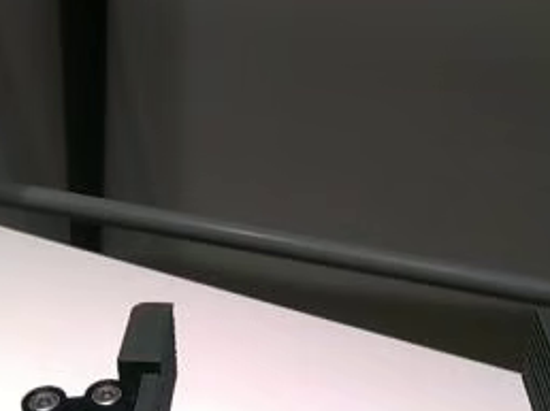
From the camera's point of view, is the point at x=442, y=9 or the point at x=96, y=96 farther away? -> It would be the point at x=96, y=96.
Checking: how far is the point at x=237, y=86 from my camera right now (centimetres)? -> That's 89.1 cm.
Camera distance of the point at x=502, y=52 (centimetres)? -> Somewhere near 80.1 cm.
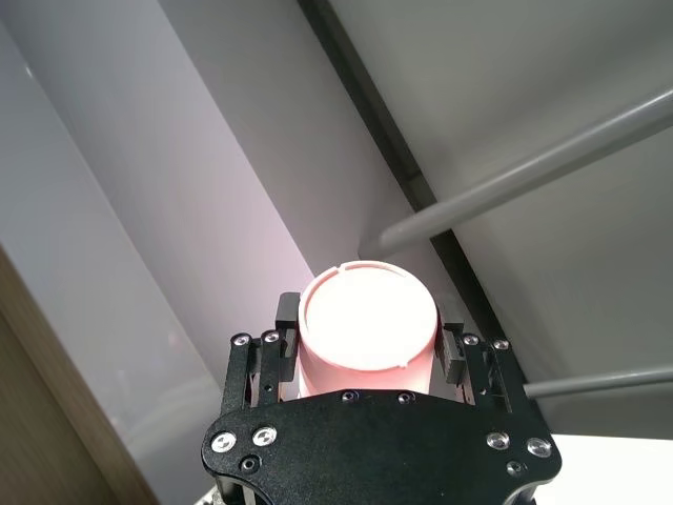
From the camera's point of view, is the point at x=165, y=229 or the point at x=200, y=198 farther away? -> It would be the point at x=165, y=229.
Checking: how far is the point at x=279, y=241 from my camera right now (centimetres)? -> That's 67.9 cm.
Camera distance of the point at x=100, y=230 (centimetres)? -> Somewhere near 97.6 cm.
